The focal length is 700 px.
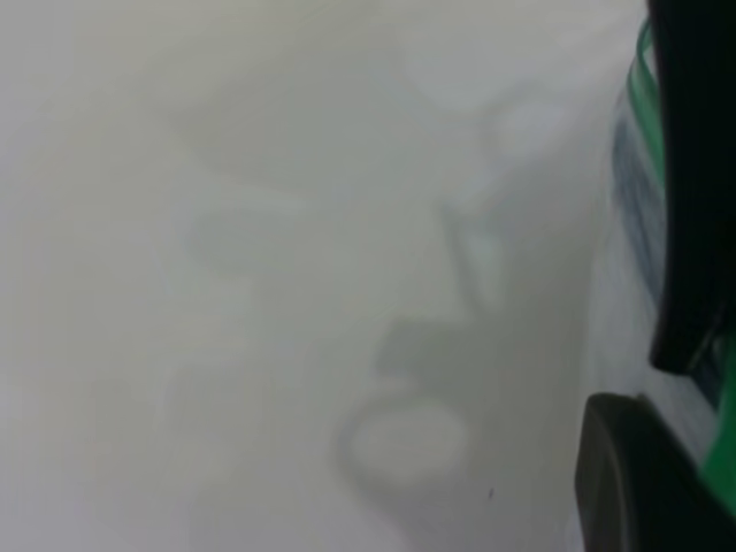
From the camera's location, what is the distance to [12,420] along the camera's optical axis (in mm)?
324

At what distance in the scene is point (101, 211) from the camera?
37.1cm

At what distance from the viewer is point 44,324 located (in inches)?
13.54

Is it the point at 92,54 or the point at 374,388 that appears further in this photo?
the point at 92,54

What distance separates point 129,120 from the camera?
15.64 inches

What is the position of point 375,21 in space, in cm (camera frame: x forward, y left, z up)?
(40.4, 0.0, 15.0)

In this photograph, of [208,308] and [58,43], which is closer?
[208,308]

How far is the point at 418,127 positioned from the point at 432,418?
0.155 metres

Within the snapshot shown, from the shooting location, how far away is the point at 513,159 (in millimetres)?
347

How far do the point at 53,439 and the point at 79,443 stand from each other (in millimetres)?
13

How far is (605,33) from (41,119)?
0.316 m

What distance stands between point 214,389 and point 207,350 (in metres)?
0.020

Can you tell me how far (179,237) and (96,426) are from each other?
9.9cm

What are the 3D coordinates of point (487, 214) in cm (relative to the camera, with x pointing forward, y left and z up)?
(33.5, -5.3, 3.3)

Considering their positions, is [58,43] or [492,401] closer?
[492,401]

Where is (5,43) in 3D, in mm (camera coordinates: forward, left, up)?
(445, 232, 151)

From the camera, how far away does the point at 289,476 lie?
0.963 ft

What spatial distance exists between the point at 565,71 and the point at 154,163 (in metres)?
0.221

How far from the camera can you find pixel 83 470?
30.8 centimetres

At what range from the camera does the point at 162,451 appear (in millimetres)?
307

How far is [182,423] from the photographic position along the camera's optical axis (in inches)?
12.25
